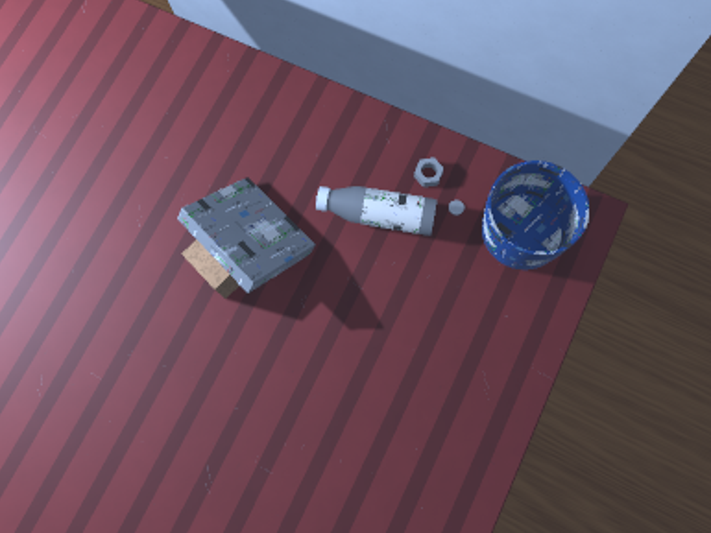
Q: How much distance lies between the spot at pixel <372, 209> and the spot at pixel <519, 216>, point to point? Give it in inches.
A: 7 inches.
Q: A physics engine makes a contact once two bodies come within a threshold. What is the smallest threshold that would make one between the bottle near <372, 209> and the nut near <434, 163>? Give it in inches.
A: 1 inch.
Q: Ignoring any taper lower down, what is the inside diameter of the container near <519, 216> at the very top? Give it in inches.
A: 4 inches.
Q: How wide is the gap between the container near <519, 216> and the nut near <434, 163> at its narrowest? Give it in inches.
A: 3 inches.
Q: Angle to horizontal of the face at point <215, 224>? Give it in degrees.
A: 36 degrees.
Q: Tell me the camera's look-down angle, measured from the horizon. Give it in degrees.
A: 77 degrees.
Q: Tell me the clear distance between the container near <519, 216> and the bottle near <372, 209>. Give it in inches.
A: 2 inches.
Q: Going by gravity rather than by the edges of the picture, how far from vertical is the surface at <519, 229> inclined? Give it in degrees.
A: 90 degrees.
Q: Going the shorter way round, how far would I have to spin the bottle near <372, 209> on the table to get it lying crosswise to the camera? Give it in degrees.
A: 11 degrees.
